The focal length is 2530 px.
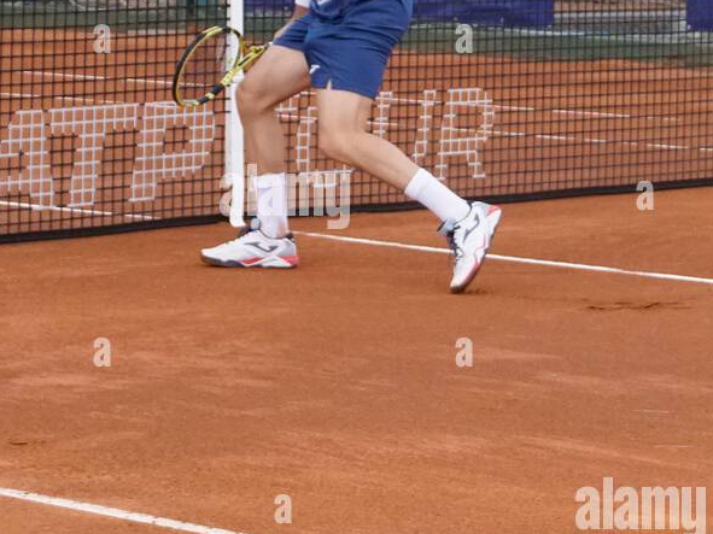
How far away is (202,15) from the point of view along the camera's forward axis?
19.7 meters

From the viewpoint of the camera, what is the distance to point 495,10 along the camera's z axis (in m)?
21.5

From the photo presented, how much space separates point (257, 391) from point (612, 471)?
1.45 metres

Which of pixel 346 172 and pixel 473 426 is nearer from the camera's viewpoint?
pixel 473 426

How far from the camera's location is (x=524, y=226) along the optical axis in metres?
12.0

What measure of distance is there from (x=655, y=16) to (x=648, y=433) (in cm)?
1309

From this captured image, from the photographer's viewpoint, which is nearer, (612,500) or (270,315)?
(612,500)

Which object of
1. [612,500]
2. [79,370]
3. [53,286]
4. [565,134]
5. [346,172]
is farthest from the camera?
[565,134]

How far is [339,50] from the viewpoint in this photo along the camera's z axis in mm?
9959

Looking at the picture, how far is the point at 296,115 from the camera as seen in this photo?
15881 mm

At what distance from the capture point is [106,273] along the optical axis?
10.5 m

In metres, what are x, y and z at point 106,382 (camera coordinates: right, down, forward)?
(-0.82, 0.38, 8.29)

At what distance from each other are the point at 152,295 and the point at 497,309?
1.35 m

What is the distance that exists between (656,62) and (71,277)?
10.7 meters

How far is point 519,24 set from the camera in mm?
20990

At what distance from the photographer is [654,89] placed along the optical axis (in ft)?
60.1

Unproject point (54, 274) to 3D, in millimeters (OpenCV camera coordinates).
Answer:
(-1246, 30, 10407)

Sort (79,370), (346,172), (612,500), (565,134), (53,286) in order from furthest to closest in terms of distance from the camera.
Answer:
(565,134), (346,172), (53,286), (79,370), (612,500)

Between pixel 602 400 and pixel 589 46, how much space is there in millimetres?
11176

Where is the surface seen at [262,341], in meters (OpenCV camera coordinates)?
(-0.34, 0.27, 9.03)

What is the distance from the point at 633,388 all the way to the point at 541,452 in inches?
38.4

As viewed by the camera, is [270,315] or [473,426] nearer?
[473,426]

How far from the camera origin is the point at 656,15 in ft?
67.2
